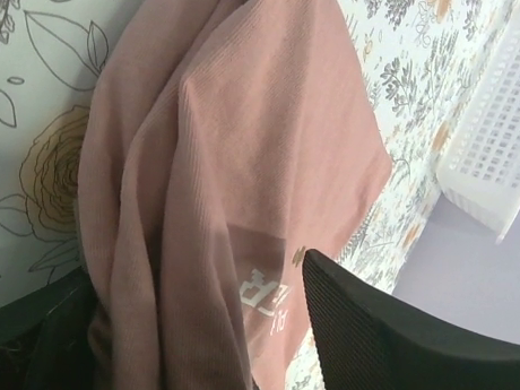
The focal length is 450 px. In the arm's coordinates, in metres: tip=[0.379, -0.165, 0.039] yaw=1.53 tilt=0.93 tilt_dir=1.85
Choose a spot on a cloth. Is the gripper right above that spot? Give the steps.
Cloth: at (266, 164)
Where the gripper would land: (156, 228)
Offset right in the picture ~ 0.020 m
Offset up in the picture ~ 0.030 m
Picture right, in the arm's axes = (cos(yaw), sin(yaw)) = (cos(1.53), sin(1.53)) = (0.041, 0.999)
Picture up, in the arm's axes = (-sin(yaw), cos(yaw)) = (-0.999, 0.041)
Move = offset right * picture right + offset up * picture up = 0.020 * (0.041, 0.999) + 0.030 * (-0.999, 0.041) = (-0.029, 0.021) m
Target = tip + move = (0.379, -0.165) + (-0.029, 0.021) = (0.350, -0.144) m
Length of the move = sqrt((-0.029)**2 + 0.021**2) = 0.036 m
Lined up (within 0.02 m)? 0.036 >= 0.02, so no
